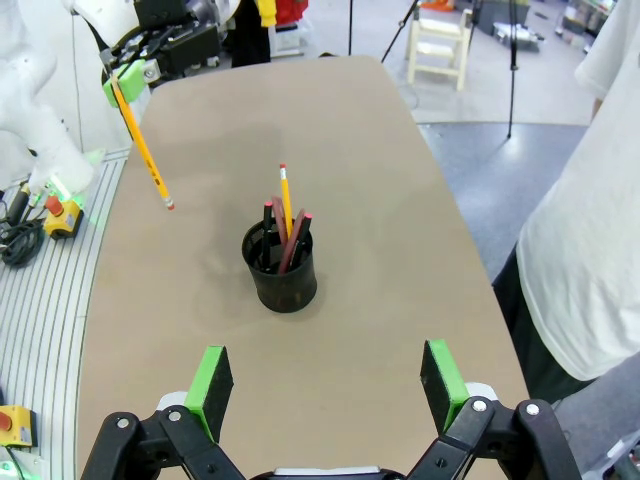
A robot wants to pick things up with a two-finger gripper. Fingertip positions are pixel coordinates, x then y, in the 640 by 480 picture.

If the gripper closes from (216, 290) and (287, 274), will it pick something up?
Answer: No

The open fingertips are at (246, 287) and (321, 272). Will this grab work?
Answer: Yes

